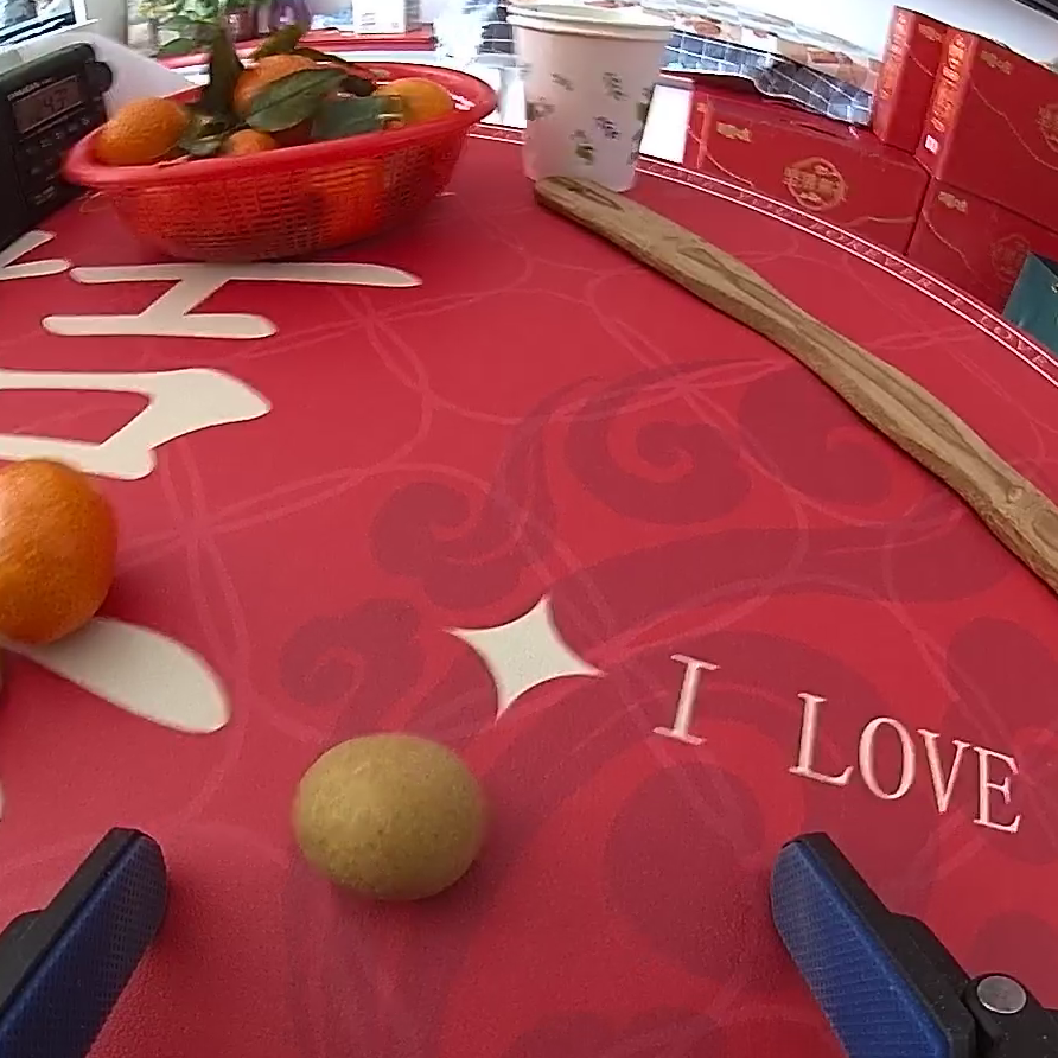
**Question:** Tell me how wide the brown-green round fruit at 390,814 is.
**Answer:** 28mm

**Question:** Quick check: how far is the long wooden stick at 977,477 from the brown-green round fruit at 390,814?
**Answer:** 178mm

